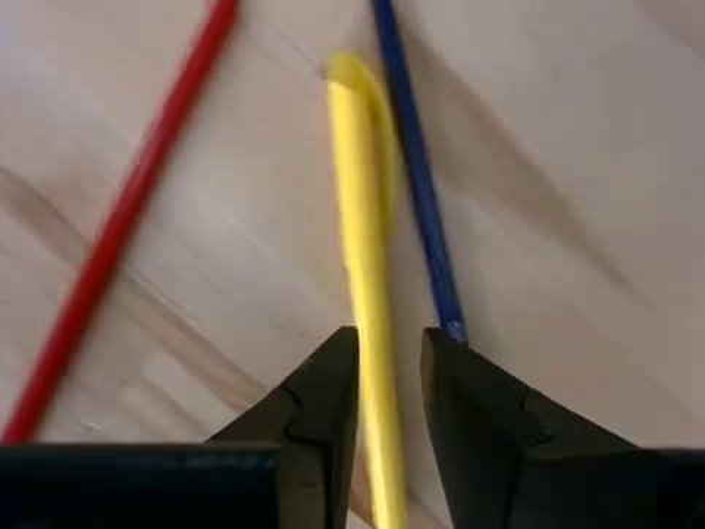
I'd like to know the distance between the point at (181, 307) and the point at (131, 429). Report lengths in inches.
The distance is about 1.6 inches.
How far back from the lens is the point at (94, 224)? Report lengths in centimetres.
The depth is 14.8 centimetres.
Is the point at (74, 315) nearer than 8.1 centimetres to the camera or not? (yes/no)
No
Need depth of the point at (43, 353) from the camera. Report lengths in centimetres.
Roughly 14.2 centimetres.
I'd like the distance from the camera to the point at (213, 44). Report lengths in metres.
0.150 metres from the camera.
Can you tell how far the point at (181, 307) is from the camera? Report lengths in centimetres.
14.8 centimetres.
